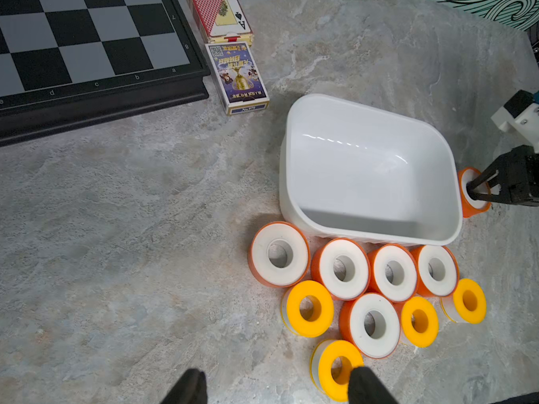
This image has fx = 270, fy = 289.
[request] From the jaws, how far left or right is the white tub located at column 368, row 176?
[reply] right 14 cm
[request] Under 70 cm from my fingertips to the orange-sided roll located at column 435, row 260?
[reply] yes
[request] How far forward along the gripper's axis does the white tub located at column 368, row 176 sit relative to the gripper's fingertips?
[reply] 32 cm
